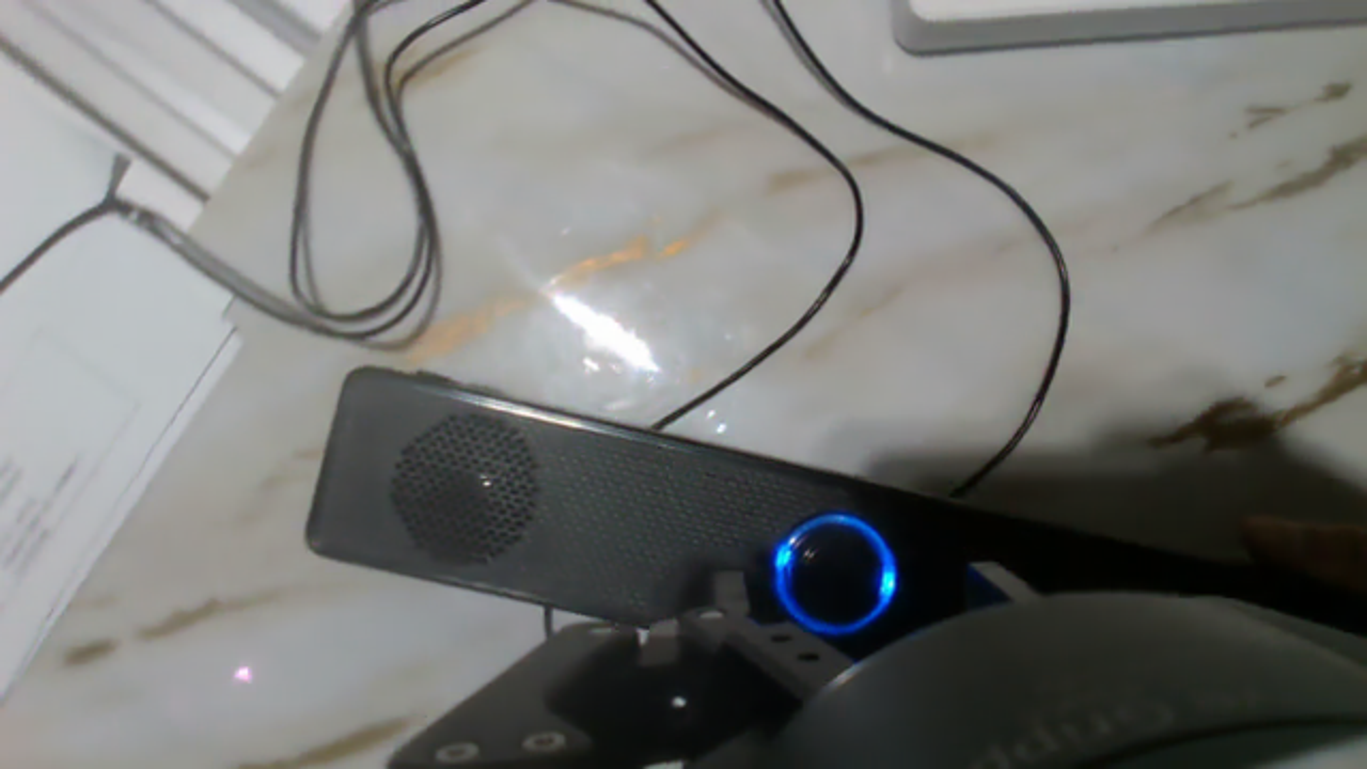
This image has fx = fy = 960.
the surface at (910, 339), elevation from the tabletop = 0 centimetres.
